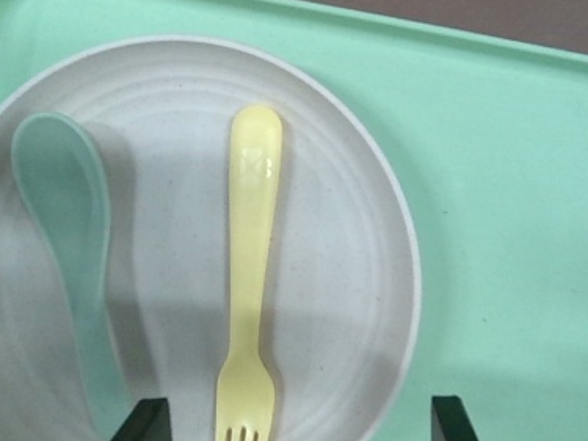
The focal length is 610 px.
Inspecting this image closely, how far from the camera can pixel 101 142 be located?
0.268 m

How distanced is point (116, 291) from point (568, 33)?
223 millimetres

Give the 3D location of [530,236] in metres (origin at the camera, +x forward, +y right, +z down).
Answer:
(0.251, 0.101, 0.007)

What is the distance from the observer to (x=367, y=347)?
261 mm

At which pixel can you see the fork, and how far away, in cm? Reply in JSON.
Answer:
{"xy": [250, 298], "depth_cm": 26.0}

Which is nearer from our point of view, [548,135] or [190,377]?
[548,135]

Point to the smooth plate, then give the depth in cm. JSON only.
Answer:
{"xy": [342, 276], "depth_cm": 26.2}

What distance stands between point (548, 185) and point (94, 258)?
0.191 meters

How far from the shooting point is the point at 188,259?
269 mm

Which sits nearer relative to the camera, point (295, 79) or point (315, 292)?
point (295, 79)

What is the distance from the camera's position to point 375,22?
0.249 meters

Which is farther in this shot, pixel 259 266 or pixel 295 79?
pixel 259 266

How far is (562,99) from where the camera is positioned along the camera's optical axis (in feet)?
0.808

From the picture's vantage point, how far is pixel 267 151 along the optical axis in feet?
0.825

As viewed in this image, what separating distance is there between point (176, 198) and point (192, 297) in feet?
0.143

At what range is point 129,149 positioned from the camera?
26.7 cm

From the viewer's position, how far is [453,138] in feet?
0.832

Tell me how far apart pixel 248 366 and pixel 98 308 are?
2.60 inches

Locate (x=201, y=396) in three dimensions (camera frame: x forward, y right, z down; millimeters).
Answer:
(273, -40, 77)

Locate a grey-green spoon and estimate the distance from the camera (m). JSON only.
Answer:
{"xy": [71, 245], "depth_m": 0.257}
